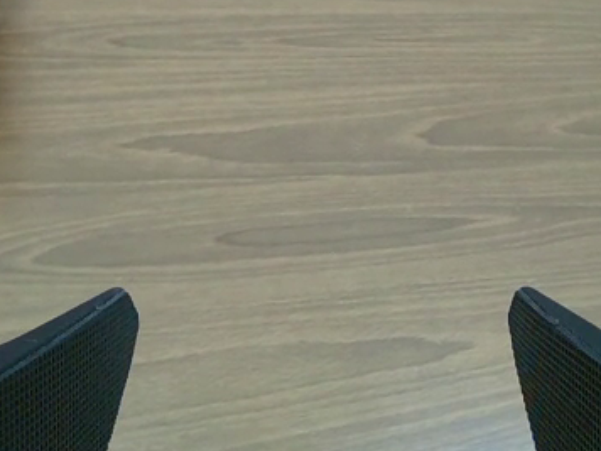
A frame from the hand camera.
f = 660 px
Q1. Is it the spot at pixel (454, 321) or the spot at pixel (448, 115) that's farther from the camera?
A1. the spot at pixel (448, 115)

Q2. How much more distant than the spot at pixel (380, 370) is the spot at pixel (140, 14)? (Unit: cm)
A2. 13.5 centimetres

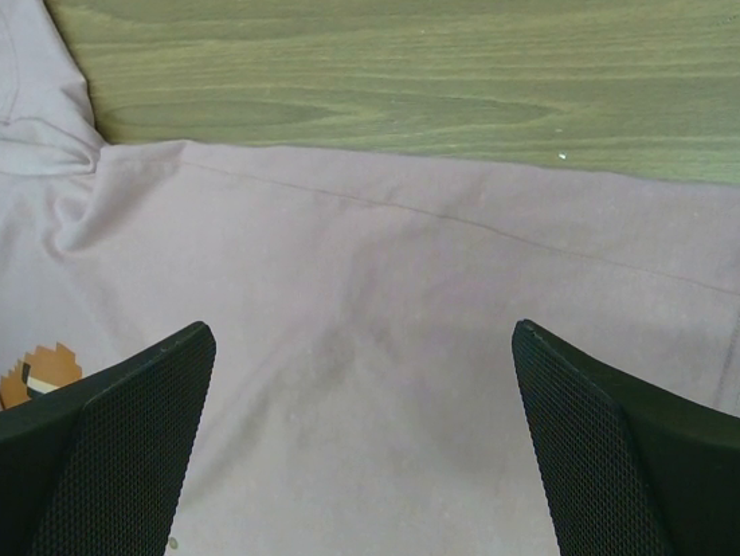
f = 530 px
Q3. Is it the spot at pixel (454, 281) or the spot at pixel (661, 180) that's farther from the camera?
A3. the spot at pixel (454, 281)

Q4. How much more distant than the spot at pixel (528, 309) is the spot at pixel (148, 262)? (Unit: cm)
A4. 8.2 centimetres

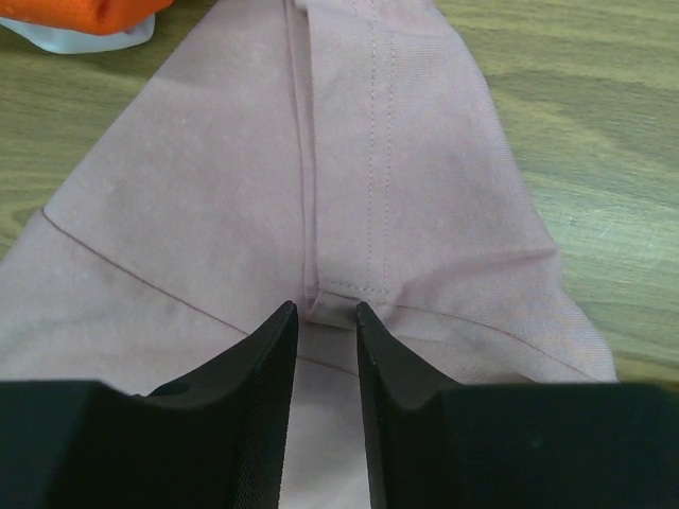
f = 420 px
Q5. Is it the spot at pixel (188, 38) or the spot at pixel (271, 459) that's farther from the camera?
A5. the spot at pixel (188, 38)

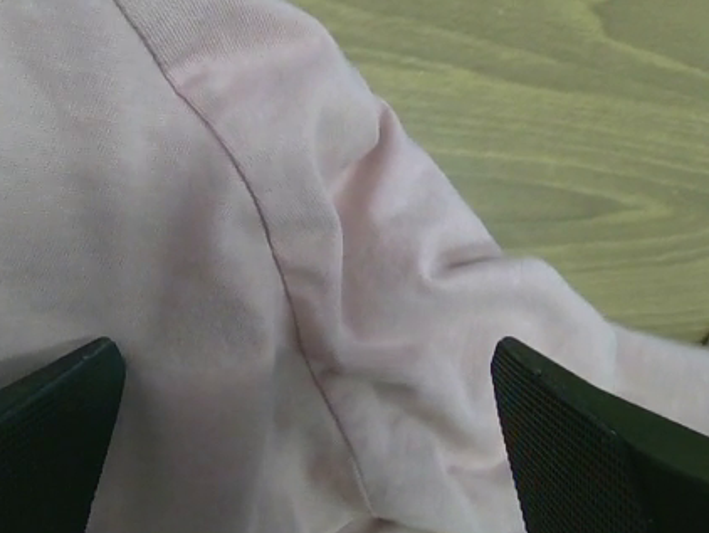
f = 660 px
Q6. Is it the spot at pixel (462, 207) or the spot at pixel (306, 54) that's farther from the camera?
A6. the spot at pixel (462, 207)

